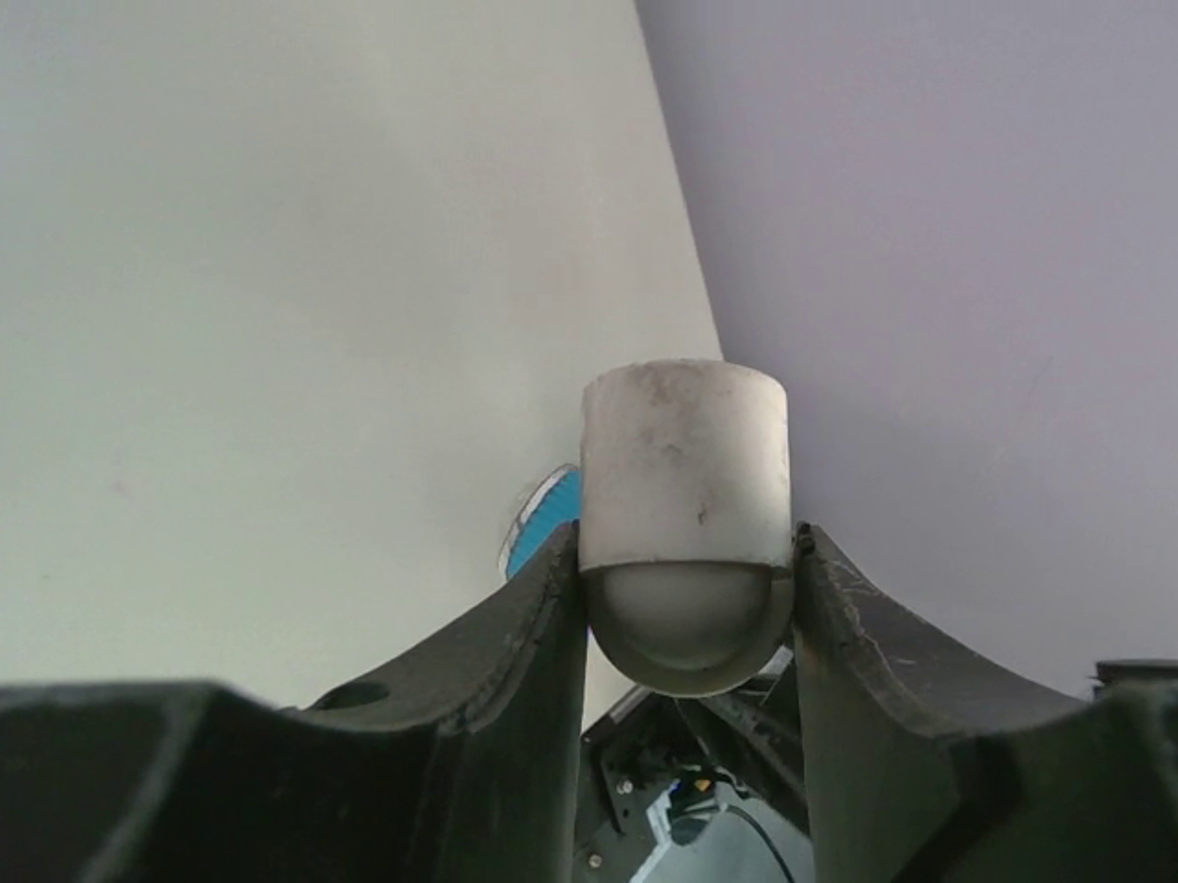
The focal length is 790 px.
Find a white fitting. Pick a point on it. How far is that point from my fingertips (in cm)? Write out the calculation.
Where the fingertips would meet: at (695, 538), depth ≈ 14.9 cm
White fitting: at (685, 460), depth ≈ 12.1 cm
Ahead = object depth - fingertip depth = 12.1 - 14.9 = -2.8 cm
Right of the fingertips ≈ -0.1 cm
Down from the fingertips ≈ -1.5 cm
Total distance = √(ahead² + right² + down²) = √((-2.8)² + (-0.1)² + (-1.5)²) = 3.2 cm
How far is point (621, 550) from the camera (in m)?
0.12
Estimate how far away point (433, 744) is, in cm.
5.1
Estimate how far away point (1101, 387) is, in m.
0.73
